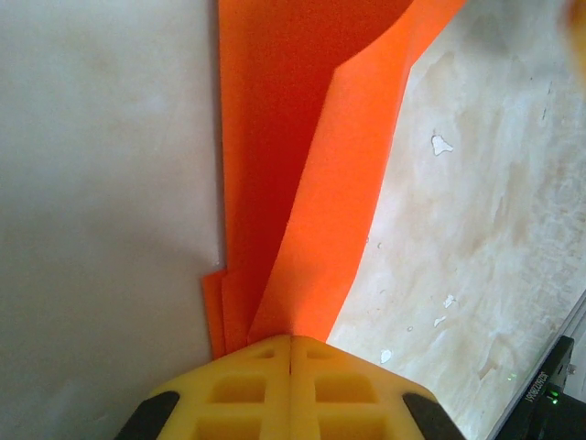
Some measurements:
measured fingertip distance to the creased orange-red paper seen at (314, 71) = 68 millimetres.
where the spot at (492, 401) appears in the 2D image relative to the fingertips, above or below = Below.
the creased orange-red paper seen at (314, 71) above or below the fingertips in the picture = Above.
